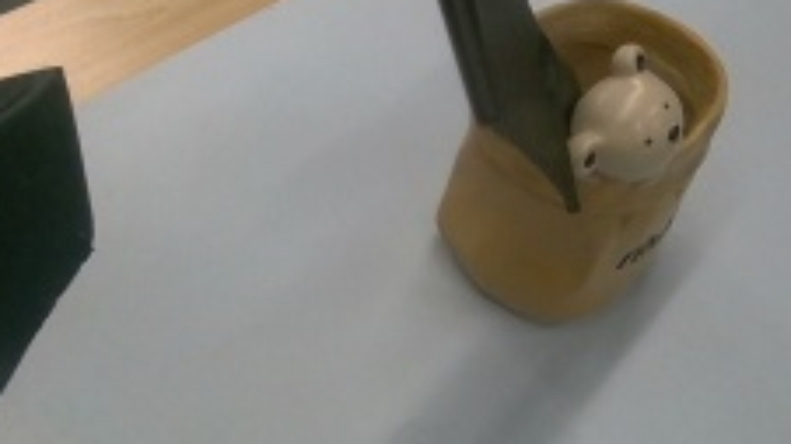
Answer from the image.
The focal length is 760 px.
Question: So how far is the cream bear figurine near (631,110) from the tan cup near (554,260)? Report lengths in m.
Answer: 0.063m

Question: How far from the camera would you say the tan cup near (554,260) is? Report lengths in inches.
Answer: 9.0in

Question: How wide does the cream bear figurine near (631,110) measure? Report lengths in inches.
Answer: 1.0in

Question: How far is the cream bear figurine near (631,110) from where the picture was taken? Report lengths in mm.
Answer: 184mm

